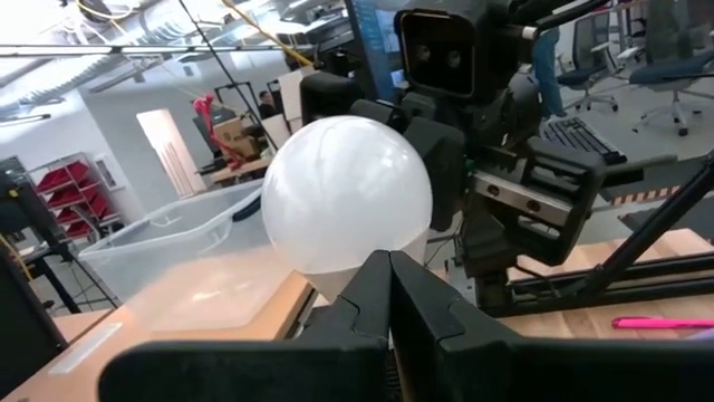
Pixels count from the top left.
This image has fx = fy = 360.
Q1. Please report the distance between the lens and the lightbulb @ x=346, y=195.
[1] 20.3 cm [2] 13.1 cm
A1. 2

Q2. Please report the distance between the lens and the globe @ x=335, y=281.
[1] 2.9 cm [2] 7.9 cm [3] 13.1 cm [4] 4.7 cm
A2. 3

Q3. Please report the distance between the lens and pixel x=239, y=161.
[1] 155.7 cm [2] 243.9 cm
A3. 2

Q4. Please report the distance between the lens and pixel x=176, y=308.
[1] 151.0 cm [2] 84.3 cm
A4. 2

